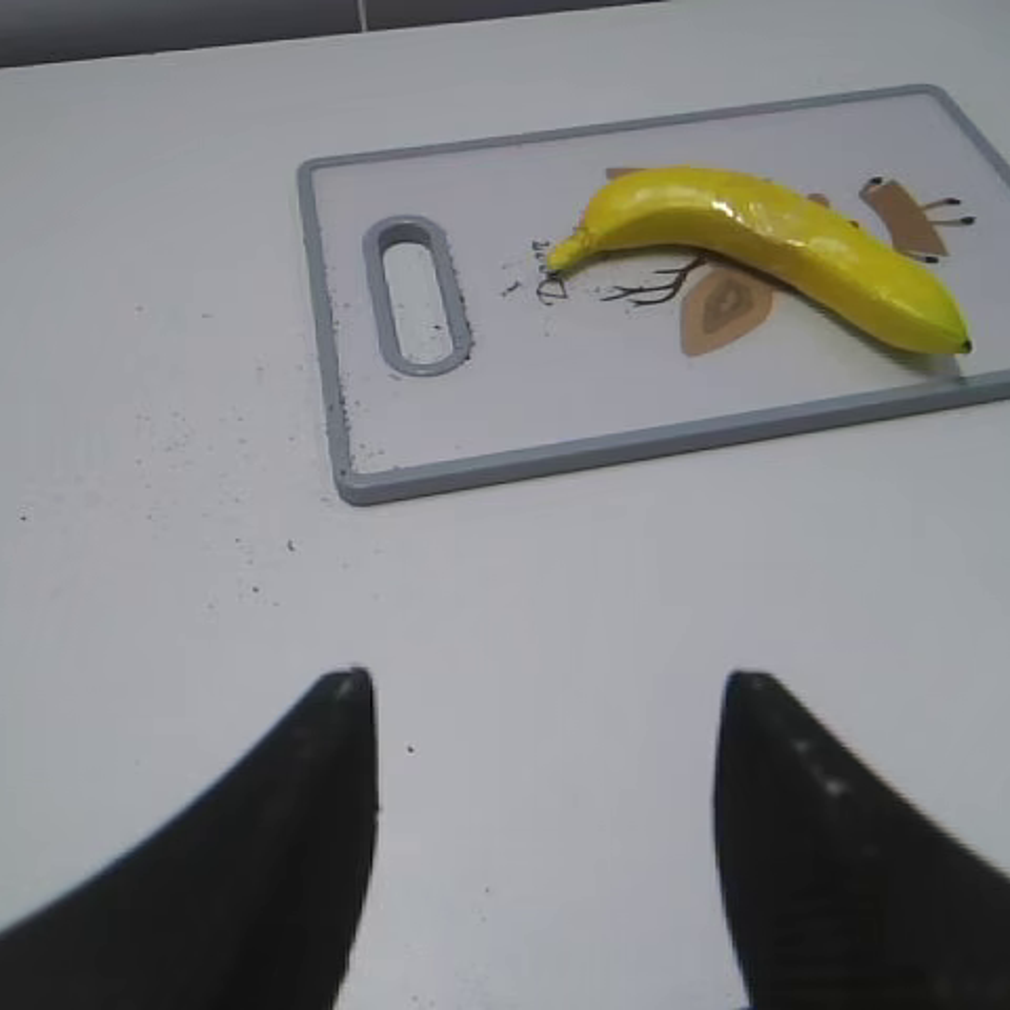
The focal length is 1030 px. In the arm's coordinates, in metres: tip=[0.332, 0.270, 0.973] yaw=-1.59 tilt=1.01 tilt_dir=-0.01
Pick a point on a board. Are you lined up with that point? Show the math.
Board: at (693, 430)
Going straight down, the gripper lands: below the picture
Error right in the picture ~ 0.063 m
Error up in the picture ~ 0.228 m
Picture right, in the arm's axes = (cos(yaw), sin(yaw)) = (cos(-1.59), sin(-1.59)) = (-0.019, -1.000)
Picture up, in the arm's axes = (-sin(yaw), cos(yaw)) = (1.000, -0.019)
Move = error right * picture right + error up * picture up = 0.063 * (-0.019, -1.000) + 0.228 * (1.000, -0.019) = (0.227, -0.067) m
Goal = tip + move = (0.332, 0.270) + (0.227, -0.067) = (0.559, 0.203) m
Length of the move = sqrt(0.227**2 + (-0.067)**2) = 0.237 m
Lined up (within 0.02 m)? 0.237 >= 0.02, so no
